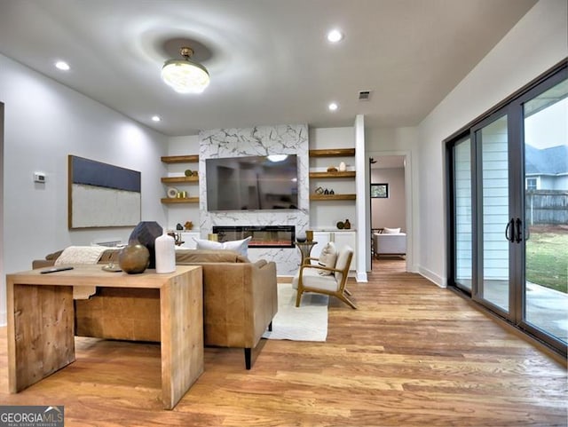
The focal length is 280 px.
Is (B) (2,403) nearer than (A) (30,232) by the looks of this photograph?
Yes

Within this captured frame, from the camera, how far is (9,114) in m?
3.15

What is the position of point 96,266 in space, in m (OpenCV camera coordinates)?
(-1.43, 0.41, 2.12)

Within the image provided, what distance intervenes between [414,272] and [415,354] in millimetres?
3698

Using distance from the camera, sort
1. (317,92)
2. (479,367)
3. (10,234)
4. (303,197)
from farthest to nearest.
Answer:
(303,197) > (317,92) > (10,234) > (479,367)

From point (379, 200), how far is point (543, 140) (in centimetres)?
679

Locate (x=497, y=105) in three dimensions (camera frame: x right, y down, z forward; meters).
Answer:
(2.28, -1.16, 2.97)

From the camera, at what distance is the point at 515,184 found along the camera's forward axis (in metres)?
2.74

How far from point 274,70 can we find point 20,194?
3335mm

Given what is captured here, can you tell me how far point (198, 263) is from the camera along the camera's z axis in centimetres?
223

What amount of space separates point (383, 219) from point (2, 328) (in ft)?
29.1

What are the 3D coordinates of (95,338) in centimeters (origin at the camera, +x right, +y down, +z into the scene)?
(-180, 120, 266)

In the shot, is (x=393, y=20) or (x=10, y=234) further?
(x=10, y=234)

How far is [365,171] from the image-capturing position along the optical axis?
5.76 meters

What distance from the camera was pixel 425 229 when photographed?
5.27m

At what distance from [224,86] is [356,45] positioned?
6.09 ft

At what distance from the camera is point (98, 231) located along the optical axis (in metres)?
4.36

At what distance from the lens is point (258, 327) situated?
2217mm

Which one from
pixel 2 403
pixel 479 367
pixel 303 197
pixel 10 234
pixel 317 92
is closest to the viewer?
pixel 2 403

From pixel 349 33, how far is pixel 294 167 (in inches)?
118

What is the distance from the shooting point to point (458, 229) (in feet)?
14.0

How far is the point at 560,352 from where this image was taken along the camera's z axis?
2.22 m

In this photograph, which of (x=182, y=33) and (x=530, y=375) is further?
(x=182, y=33)
